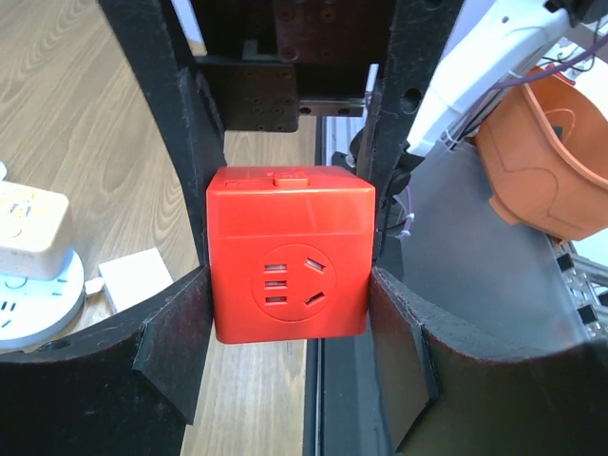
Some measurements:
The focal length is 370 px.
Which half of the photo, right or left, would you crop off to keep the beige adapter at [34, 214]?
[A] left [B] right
B
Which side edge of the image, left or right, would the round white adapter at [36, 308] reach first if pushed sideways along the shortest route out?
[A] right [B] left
B
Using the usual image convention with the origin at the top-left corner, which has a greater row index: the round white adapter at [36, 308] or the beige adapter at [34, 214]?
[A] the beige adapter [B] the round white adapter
B
